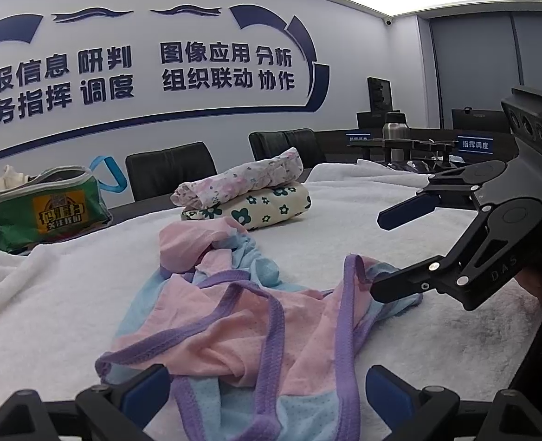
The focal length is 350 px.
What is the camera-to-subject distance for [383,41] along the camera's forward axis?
3.995 m

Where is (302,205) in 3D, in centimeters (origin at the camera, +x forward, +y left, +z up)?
(53.2, -4.8, 2.3)

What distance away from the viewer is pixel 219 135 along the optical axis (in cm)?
296.2

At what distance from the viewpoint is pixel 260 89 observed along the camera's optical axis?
3.120 meters

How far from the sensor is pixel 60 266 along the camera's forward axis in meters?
0.452

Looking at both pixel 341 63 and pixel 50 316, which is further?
pixel 341 63

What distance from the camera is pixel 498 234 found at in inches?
6.69

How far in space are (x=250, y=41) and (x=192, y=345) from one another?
334.1cm

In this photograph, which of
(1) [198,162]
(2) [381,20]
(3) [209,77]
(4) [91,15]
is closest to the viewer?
(1) [198,162]

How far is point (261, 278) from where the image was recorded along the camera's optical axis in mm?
299

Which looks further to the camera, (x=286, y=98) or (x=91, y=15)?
(x=286, y=98)

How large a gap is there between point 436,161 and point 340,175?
421 mm

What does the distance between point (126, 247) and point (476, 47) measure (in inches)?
179.68

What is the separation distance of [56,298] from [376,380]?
358mm

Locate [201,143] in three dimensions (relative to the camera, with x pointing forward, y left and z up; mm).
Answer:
(1893, 386, 439)

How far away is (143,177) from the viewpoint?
170.3 centimetres

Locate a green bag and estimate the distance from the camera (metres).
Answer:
(42, 211), 0.620 metres

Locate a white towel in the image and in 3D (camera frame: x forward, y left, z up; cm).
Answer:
(14,313), at (29.9, 28.8, -8.9)

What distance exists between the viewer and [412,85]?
3.957 meters
